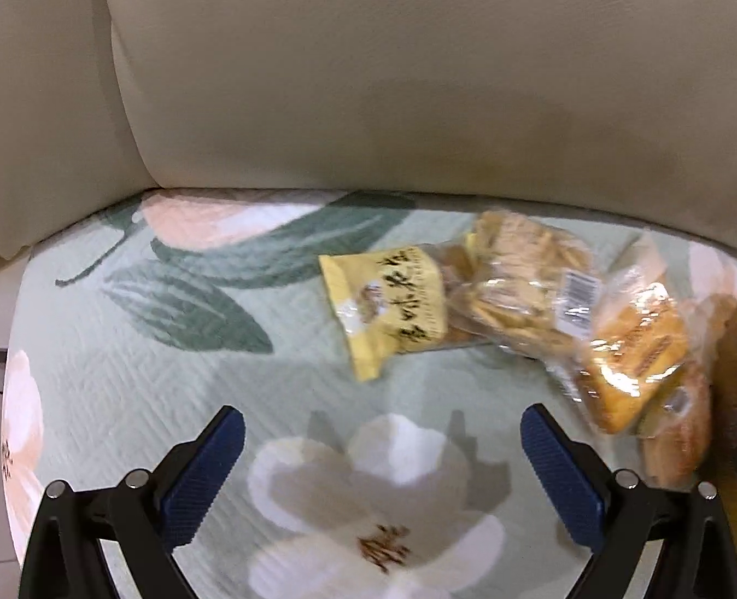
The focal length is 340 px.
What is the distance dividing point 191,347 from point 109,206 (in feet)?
0.480

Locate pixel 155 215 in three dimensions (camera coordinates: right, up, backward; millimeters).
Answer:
(-145, 59, -193)

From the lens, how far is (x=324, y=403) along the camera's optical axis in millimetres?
159

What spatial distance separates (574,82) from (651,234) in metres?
0.164

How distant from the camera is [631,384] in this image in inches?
5.82

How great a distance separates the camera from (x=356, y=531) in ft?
0.445

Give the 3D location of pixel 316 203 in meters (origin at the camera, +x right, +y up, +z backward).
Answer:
(-0.032, 0.058, -0.198)

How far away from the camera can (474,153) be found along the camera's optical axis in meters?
0.166

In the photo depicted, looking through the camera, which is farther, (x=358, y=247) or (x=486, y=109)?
(x=358, y=247)

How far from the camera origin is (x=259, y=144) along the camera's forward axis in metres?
0.163

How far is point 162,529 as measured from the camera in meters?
0.053

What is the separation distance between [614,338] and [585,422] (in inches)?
2.03

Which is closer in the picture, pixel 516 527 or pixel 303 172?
pixel 516 527

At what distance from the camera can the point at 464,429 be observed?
0.516 feet

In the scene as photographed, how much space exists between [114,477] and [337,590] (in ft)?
0.454

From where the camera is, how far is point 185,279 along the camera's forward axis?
0.592 feet

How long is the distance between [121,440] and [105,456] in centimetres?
1.8

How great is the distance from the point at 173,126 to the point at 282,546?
0.225 meters

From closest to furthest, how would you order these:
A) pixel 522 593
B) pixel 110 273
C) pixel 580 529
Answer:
pixel 580 529 < pixel 522 593 < pixel 110 273

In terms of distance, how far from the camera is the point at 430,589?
0.404ft

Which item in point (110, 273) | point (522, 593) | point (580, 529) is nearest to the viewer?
point (580, 529)

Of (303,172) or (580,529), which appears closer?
(580,529)

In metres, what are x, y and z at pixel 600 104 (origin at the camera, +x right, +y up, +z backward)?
(0.114, 0.101, -0.119)
